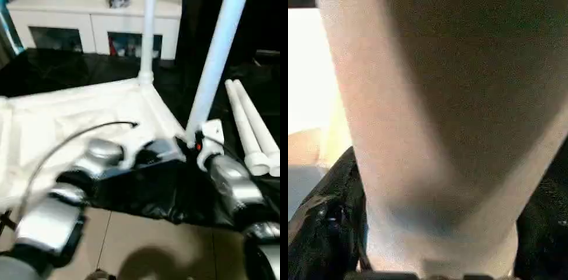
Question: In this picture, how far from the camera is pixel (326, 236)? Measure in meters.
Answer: 0.063 metres.

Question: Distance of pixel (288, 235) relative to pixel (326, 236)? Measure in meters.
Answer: 0.010 metres.

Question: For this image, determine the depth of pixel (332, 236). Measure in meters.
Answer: 0.065 metres.

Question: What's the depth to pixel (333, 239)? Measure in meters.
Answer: 0.066 metres.

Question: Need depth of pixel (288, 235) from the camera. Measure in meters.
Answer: 0.057 metres.

